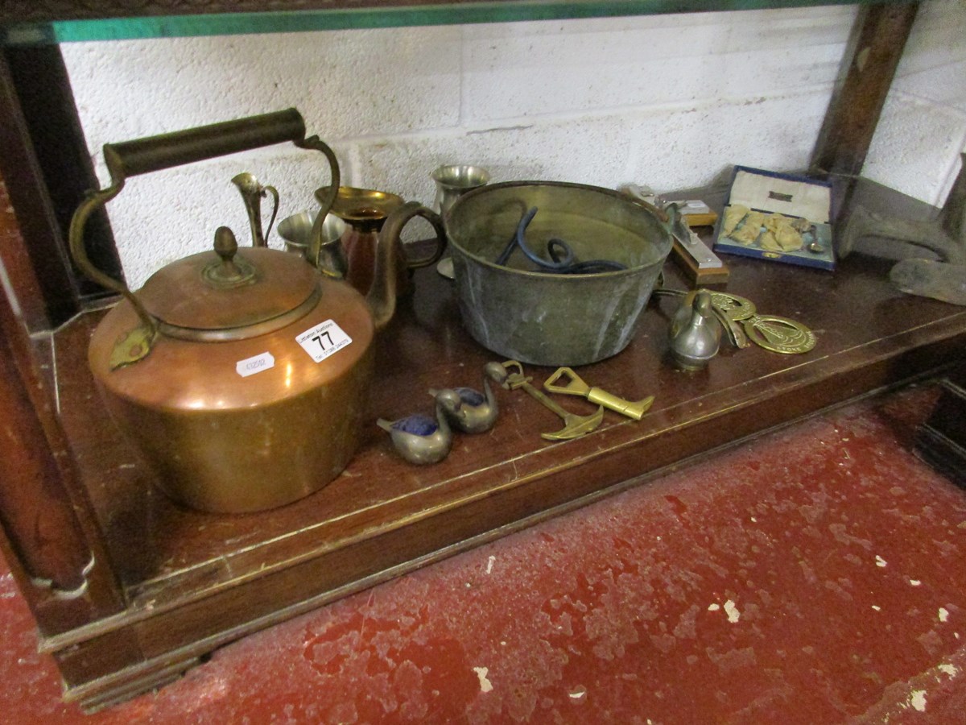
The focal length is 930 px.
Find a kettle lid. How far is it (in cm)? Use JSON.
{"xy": [228, 288], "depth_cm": 70.2}
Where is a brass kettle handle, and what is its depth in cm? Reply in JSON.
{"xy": [177, 156], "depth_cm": 66.8}
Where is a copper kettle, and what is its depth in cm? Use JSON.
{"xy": [238, 343], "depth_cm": 68.9}
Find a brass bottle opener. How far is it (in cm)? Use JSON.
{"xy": [597, 395], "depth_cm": 91.1}
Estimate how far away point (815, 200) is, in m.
1.272
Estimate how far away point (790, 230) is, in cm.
121.7
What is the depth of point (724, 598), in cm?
85.3
